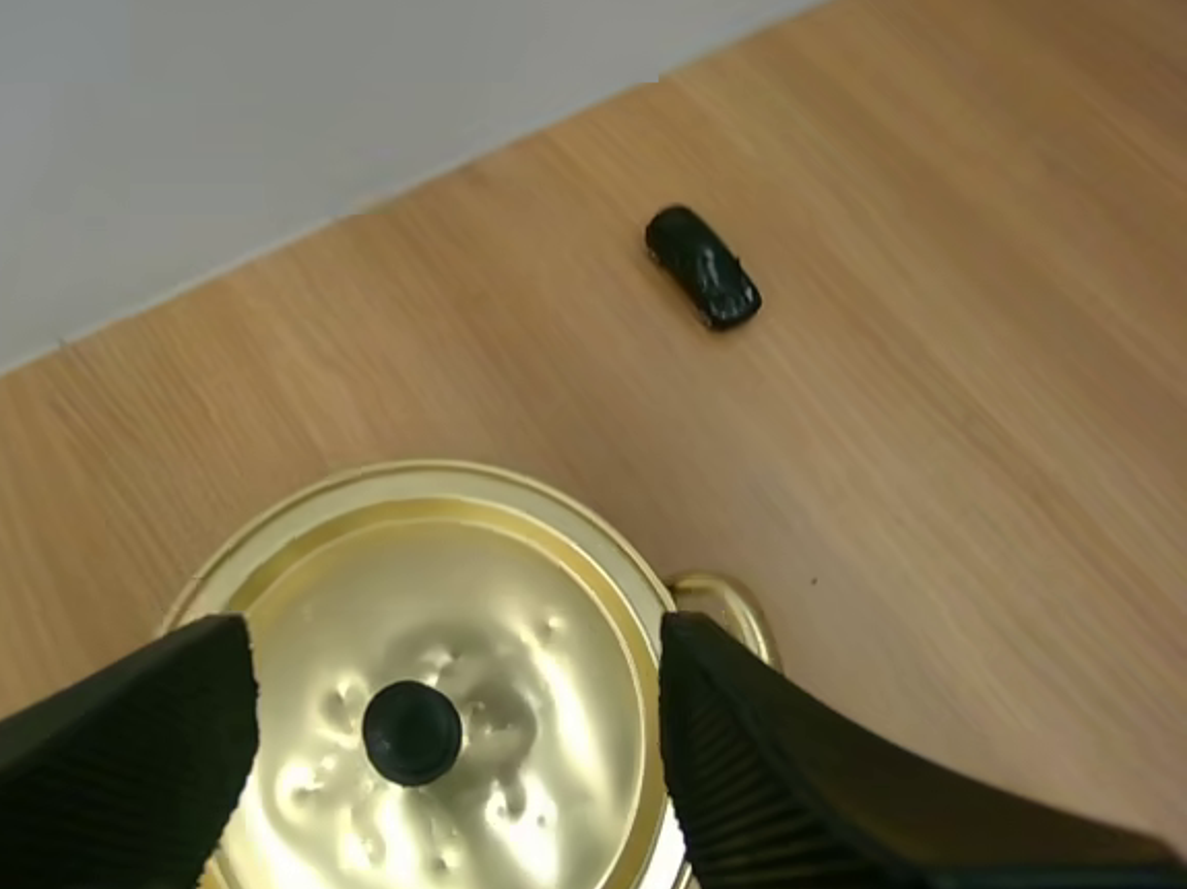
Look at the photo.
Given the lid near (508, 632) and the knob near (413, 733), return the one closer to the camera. the knob
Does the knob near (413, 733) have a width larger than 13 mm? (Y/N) Y
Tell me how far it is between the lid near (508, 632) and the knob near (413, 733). around 4.8 cm
